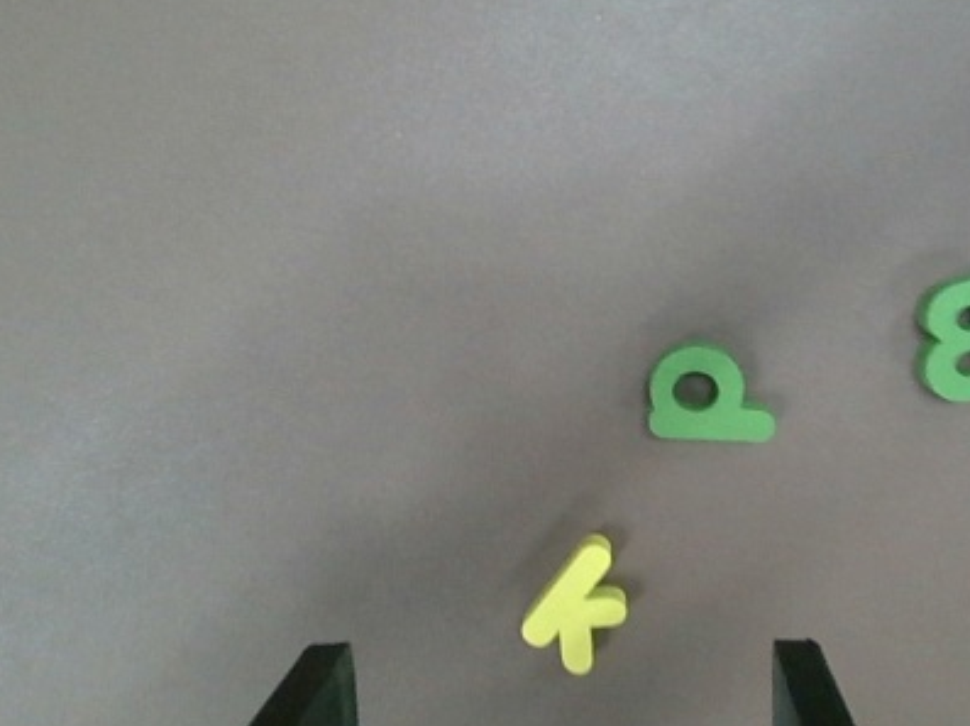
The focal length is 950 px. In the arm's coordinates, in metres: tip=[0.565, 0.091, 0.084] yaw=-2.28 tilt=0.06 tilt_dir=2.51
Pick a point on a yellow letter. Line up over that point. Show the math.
Yellow letter: pixel (572, 602)
Spot straight below the gripper: (580, 496)
Offset right in the picture ≈ -0.003 m
Offset up in the picture ≈ -0.026 m
Picture right, in the arm's axes = (cos(yaw), sin(yaw)) = (cos(-2.28), sin(-2.28)) = (-0.651, -0.759)
Picture up, in the arm's axes = (-sin(yaw), cos(yaw)) = (0.759, -0.651)
Move = offset right × picture right + offset up × picture up = -0.003 × (-0.651, -0.759) + (-0.026) × (0.759, -0.651) = (-0.018, 0.019) m
New position = tip + move = (0.565, 0.091) + (-0.018, 0.019) = (0.547, 0.110) m
Length of the move = √((-0.018)² + 0.019²) = 0.026 m
Lined up before the move (within 0.02 m)? 0.026 ≥ 0.02, so no
